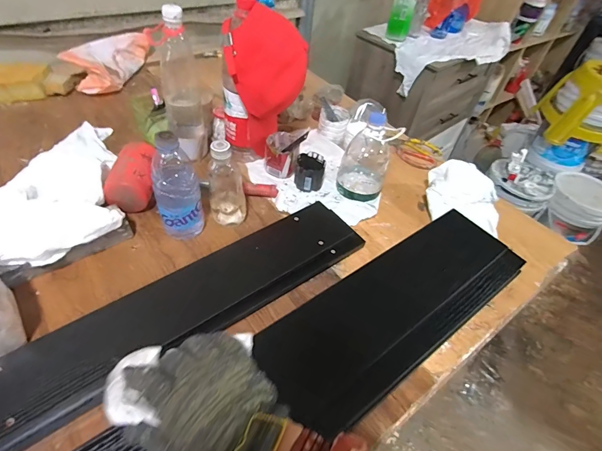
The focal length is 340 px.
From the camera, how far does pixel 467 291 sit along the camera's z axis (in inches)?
17.42

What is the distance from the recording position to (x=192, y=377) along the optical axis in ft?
0.89

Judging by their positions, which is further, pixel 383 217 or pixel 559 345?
pixel 559 345

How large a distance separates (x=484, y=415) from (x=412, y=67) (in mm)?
1318

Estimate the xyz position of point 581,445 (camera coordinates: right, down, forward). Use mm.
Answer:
(961, 755, 1165)

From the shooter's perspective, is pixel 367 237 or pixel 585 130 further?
pixel 585 130

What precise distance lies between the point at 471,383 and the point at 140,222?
4.291 ft

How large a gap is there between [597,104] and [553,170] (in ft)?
1.12

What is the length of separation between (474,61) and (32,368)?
65.55 inches

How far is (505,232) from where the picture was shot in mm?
697

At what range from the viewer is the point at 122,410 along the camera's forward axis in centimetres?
27.9

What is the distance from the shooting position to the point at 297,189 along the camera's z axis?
72.0cm

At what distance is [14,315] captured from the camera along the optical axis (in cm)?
42.7

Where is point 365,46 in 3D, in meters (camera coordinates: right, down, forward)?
(0.267, -0.743, 1.409)

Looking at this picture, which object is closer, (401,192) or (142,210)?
(142,210)

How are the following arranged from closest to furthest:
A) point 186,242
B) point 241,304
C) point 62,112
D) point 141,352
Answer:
1. point 141,352
2. point 241,304
3. point 186,242
4. point 62,112

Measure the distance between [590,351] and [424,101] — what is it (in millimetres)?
1280

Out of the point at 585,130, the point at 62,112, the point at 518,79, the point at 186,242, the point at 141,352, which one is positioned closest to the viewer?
the point at 141,352

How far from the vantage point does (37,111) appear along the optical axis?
806 mm

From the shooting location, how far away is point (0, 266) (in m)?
0.48

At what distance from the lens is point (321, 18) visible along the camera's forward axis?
146.3cm

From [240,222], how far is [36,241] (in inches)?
12.19

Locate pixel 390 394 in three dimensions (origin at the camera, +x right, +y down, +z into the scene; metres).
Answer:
(0.119, 0.226, 0.456)
